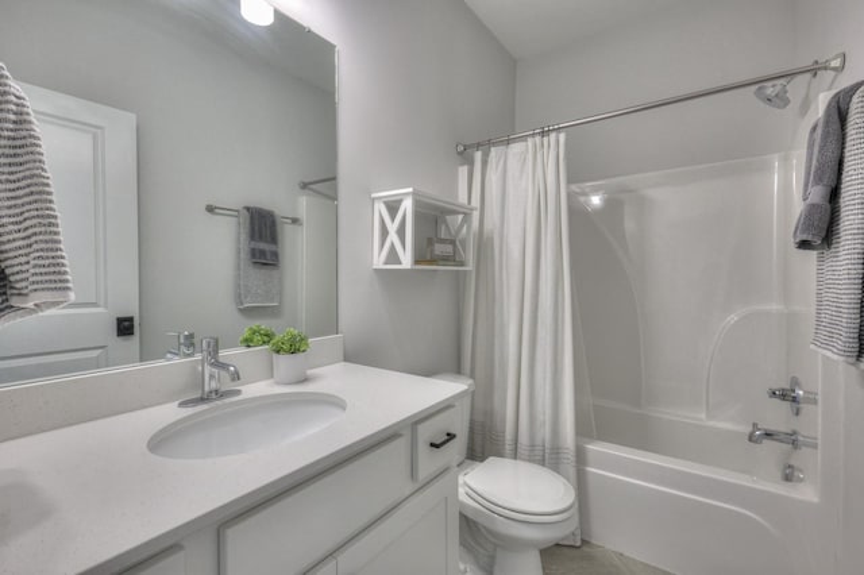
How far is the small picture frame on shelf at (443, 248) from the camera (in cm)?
172.9
